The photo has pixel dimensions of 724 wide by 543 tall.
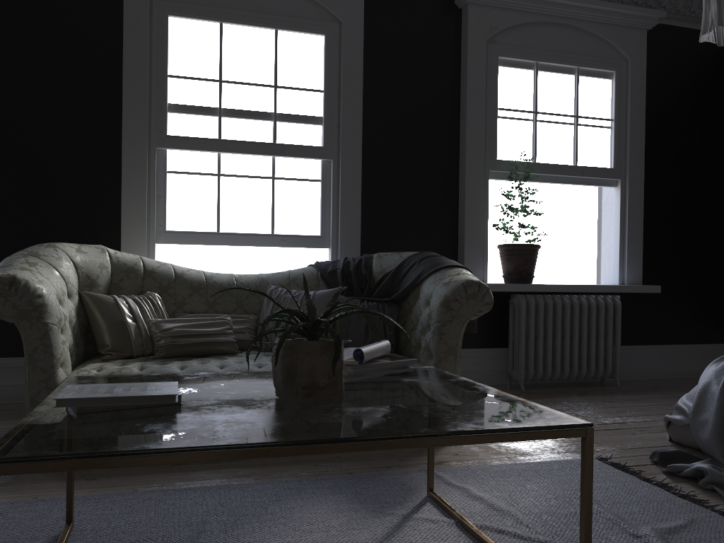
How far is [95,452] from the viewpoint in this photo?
1.32 meters

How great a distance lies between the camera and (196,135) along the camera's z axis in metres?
4.82

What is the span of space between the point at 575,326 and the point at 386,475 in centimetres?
307

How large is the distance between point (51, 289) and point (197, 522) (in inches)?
63.0

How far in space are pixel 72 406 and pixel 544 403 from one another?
12.8ft

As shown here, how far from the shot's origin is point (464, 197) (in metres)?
5.42

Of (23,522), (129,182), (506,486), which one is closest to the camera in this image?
(23,522)

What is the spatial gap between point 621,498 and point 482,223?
3.11m

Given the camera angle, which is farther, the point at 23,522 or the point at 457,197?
the point at 457,197

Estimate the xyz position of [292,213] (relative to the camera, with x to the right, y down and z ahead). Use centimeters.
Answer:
(-57, -58, 509)

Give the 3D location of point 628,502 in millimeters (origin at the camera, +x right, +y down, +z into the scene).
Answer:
(1130, 926, 2660)

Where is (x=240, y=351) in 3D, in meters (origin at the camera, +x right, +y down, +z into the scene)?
(-0.79, 0.44, 4.11)

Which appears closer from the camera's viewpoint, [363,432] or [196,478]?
[363,432]

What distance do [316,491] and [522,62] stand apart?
4.37 meters

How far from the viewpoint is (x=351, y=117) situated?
5.10 metres

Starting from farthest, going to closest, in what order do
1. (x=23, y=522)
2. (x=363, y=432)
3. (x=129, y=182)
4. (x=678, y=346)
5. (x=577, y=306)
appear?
1. (x=678, y=346)
2. (x=577, y=306)
3. (x=129, y=182)
4. (x=23, y=522)
5. (x=363, y=432)

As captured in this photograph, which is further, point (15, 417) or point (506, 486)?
point (15, 417)

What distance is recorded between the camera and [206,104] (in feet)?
15.9

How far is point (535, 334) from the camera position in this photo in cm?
543

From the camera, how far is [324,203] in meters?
5.14

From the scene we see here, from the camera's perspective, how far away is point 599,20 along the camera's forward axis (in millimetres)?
5720

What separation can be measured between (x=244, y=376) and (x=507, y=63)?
4305 mm

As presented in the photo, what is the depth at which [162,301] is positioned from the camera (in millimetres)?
4067
